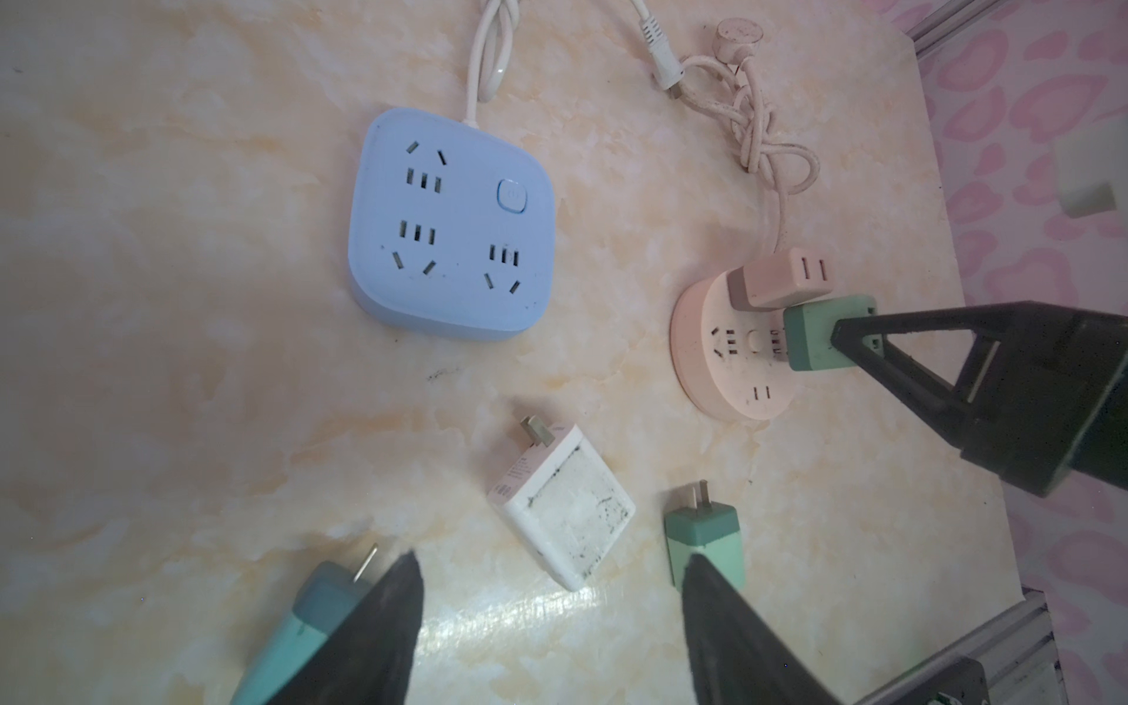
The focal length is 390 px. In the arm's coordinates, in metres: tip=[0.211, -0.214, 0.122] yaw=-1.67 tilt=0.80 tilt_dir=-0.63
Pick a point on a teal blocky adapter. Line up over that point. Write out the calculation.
Teal blocky adapter: pixel (306, 615)
Spot straight below the gripper: (444, 505)
Offset right in the picture ≈ -0.053 m
Offset up in the picture ≈ -0.029 m
Picture right, in the arm's axes = (cos(yaw), sin(yaw)) = (cos(-1.67), sin(-1.67)) = (-0.099, -0.995)
Picture up, in the arm's axes = (-sin(yaw), cos(yaw)) = (0.995, -0.099)
Move = offset right × picture right + offset up × picture up = -0.053 × (-0.099, -0.995) + (-0.029) × (0.995, -0.099) = (-0.024, 0.056) m
New position = tip + move = (0.211, -0.214) + (-0.024, 0.056) = (0.187, -0.158) m
Length of the move = √((-0.024)² + 0.056²) = 0.061 m
Already lined up (within 0.02 m)? 0.061 ≥ 0.02, so no
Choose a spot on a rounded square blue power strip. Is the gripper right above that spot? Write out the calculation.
Rounded square blue power strip: pixel (451, 225)
Spot straight below the gripper: (444, 505)
Offset right in the picture ≈ -0.009 m
Offset up in the picture ≈ 0.124 m
Picture right, in the arm's axes = (cos(yaw), sin(yaw)) = (cos(-1.67), sin(-1.67)) = (-0.099, -0.995)
Picture up, in the arm's axes = (-sin(yaw), cos(yaw)) = (0.995, -0.099)
Move = offset right × picture right + offset up × picture up = -0.009 × (-0.099, -0.995) + 0.124 × (0.995, -0.099) = (0.124, -0.003) m
New position = tip + move = (0.211, -0.214) + (0.124, -0.003) = (0.335, -0.217) m
Length of the move = √(0.124² + (-0.003)²) = 0.124 m
Lined up (within 0.02 m)? 0.124 ≥ 0.02, so no
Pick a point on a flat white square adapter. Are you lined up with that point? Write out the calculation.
Flat white square adapter: pixel (567, 513)
Spot straight below the gripper: (444, 505)
Offset right in the picture ≈ 0.053 m
Offset up in the picture ≈ -0.003 m
Picture right, in the arm's axes = (cos(yaw), sin(yaw)) = (cos(-1.67), sin(-1.67)) = (-0.099, -0.995)
Picture up, in the arm's axes = (-sin(yaw), cos(yaw)) = (0.995, -0.099)
Move = offset right × picture right + offset up × picture up = 0.053 × (-0.099, -0.995) + (-0.003) × (0.995, -0.099) = (-0.008, -0.052) m
New position = tip + move = (0.211, -0.214) + (-0.008, -0.052) = (0.203, -0.266) m
Length of the move = √((-0.008)² + (-0.052)²) = 0.053 m
Lined up (within 0.02 m)? 0.053 ≥ 0.02, so no
